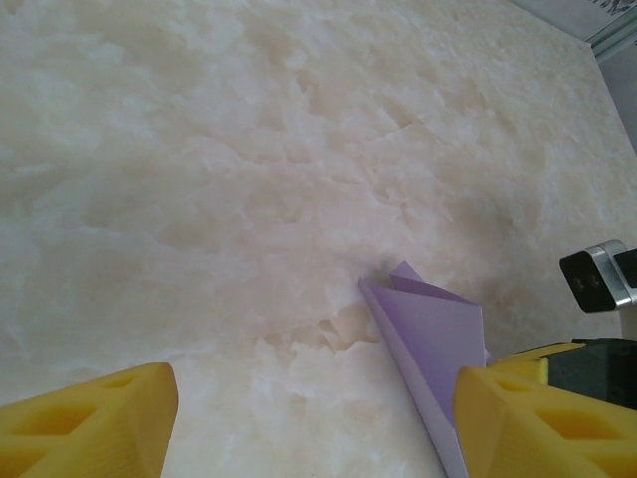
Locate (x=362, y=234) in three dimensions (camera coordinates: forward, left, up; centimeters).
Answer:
(27.9, -3.6, 0.6)

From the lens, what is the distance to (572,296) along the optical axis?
38.7 cm

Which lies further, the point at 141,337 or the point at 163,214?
the point at 163,214

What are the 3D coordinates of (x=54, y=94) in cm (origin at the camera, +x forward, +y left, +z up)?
(20.5, 13.7, 7.8)

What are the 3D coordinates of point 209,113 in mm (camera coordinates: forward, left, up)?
(248, 65, 82)

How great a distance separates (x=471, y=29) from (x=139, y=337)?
0.491 meters

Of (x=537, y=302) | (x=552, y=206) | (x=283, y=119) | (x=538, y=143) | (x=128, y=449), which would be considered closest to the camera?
(x=128, y=449)

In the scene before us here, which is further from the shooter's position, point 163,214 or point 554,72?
point 554,72

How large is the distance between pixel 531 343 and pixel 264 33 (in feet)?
1.097

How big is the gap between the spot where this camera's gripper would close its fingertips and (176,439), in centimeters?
12.4

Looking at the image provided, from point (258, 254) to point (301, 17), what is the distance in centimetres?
21.2

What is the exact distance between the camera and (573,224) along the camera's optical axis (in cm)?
43.5

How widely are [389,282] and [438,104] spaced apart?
0.203m

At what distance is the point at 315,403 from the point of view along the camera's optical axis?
0.221 meters

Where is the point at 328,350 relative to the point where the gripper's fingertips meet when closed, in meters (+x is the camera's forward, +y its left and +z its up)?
(0.143, -0.009, -0.031)

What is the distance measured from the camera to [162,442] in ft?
0.290

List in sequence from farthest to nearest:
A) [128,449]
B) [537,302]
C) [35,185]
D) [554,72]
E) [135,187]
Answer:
[554,72] > [537,302] > [135,187] > [35,185] > [128,449]

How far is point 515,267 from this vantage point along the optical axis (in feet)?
1.166

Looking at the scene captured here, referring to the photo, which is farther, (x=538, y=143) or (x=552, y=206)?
(x=538, y=143)

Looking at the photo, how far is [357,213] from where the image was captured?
0.926 ft

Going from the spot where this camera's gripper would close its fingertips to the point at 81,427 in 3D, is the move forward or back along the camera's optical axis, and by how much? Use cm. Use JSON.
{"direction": "back", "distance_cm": 3.0}

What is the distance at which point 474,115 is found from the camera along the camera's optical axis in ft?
1.327

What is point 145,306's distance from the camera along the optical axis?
0.638 ft

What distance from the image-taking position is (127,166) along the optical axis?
212mm

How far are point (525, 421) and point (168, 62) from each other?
26.2cm

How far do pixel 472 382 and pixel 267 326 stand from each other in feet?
0.493

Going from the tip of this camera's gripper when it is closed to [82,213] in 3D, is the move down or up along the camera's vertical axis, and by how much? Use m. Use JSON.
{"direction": "up", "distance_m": 0.049}
